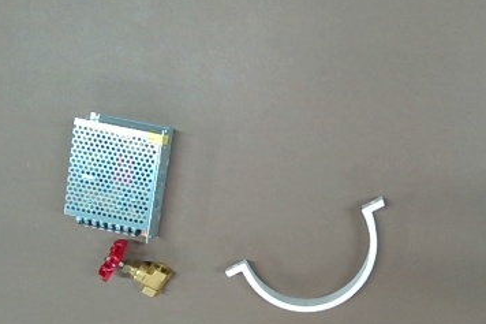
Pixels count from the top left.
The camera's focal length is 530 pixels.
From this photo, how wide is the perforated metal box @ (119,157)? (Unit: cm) 10.4 cm
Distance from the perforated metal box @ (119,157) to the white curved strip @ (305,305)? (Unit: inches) 10.5 in
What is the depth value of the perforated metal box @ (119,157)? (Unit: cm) 57.8 cm
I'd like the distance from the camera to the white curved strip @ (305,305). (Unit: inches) 24.3 in
